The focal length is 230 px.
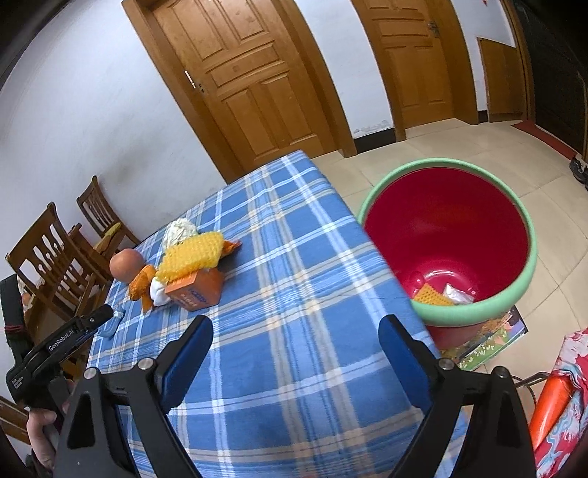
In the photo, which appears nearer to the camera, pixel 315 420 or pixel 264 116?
pixel 315 420

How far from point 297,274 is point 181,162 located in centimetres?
159.0

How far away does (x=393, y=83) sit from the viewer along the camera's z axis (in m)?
1.134

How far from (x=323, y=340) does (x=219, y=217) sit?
294mm

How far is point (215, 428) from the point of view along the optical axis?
0.141 metres

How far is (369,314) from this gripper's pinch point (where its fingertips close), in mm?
68

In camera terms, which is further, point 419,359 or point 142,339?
point 142,339

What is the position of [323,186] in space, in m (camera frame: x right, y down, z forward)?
(0.040, -0.096, 0.302)

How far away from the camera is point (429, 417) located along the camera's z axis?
4.4 centimetres

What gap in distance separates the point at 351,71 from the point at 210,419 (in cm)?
169.8

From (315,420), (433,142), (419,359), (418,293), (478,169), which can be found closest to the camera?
(419,359)

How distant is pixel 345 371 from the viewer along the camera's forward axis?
0.143 meters

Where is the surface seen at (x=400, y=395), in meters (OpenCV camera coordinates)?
(0.069, 0.092, 0.116)

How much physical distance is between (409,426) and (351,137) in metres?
1.669

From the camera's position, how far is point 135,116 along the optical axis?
3.468 feet

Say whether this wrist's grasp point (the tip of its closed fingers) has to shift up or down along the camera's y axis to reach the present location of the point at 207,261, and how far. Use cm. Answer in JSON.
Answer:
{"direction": "up", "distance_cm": 3.1}

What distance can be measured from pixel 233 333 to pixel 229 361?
1.15 inches

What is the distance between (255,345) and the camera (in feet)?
0.609

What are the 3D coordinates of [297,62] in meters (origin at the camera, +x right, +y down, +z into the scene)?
(0.018, -1.375, 1.168)

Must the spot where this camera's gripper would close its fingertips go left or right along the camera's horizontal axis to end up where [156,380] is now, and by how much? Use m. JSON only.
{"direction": "left", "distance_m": 0.051}

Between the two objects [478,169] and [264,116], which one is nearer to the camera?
[478,169]

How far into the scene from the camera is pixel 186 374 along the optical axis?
0.076 m

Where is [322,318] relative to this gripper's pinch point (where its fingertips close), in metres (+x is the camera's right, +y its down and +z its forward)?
(0.021, 0.015, 0.050)

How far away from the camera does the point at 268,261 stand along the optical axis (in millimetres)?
250

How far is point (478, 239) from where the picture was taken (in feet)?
0.966

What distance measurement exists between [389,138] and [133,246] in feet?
8.095

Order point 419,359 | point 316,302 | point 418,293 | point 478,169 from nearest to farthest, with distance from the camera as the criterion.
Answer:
1. point 419,359
2. point 316,302
3. point 478,169
4. point 418,293
